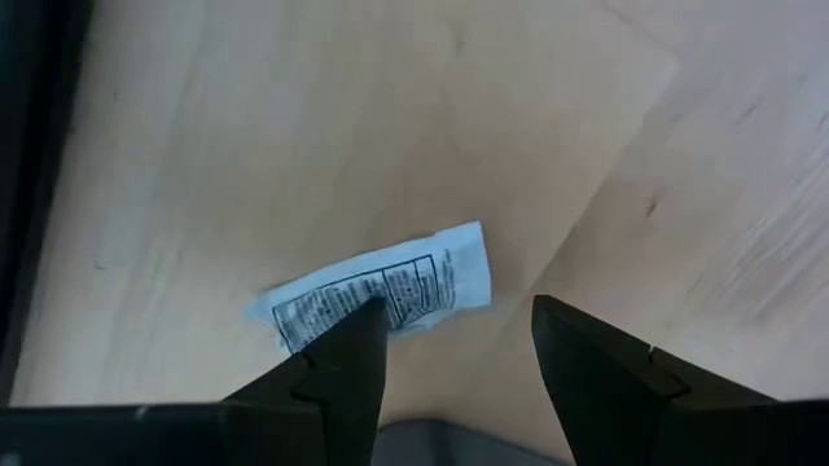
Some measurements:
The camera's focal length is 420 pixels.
pre-approach TCP alignment for the white printed packet at <428, 272>:
0.8 cm to the left, 1.3 cm up
the white printed packet at <428, 272> distance from viewpoint:
10.0 cm
